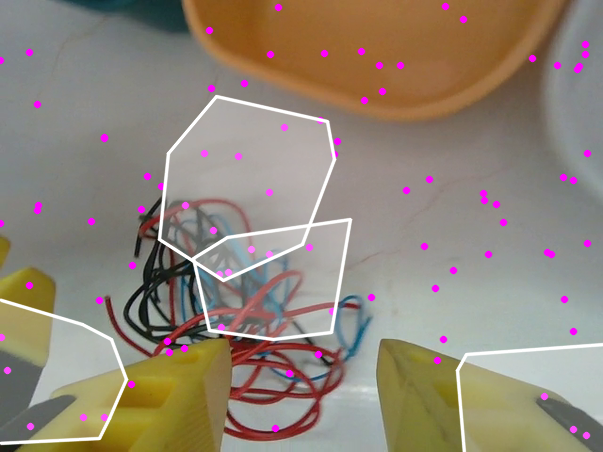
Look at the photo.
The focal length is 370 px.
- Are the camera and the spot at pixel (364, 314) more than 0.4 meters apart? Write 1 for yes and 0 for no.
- 0
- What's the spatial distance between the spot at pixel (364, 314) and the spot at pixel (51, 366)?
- 0.30 meters.
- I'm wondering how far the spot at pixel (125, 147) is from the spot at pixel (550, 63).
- 0.27 meters.
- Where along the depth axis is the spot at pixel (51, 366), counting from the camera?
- 0.34 meters.
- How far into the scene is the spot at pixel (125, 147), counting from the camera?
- 0.28 meters.
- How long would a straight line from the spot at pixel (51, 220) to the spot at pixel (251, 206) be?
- 0.20 meters.
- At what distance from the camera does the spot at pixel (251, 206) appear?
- 0.25 meters.
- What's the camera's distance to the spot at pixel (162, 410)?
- 0.06 meters.
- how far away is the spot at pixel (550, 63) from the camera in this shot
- 0.12 meters.
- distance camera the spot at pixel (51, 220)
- 0.32 meters.
